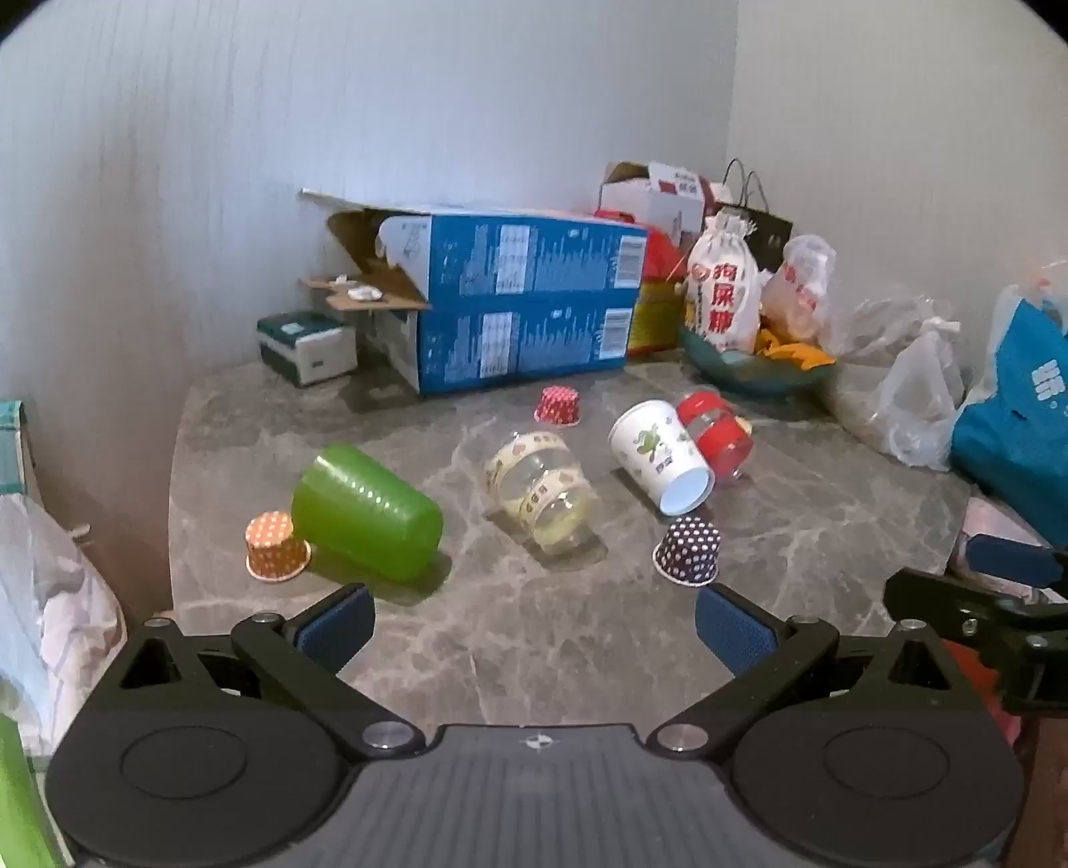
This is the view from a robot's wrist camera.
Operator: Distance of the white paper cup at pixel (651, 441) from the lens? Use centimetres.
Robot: 38.6 centimetres
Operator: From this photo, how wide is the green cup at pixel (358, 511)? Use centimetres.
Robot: 6.0 centimetres
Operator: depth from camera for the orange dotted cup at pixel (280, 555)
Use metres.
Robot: 0.290 metres
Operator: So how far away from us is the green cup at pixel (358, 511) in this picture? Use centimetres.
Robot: 28.2 centimetres
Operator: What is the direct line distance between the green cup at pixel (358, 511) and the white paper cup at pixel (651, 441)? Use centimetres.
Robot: 22.8 centimetres
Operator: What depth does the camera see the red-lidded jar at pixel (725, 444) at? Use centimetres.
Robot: 41.1 centimetres
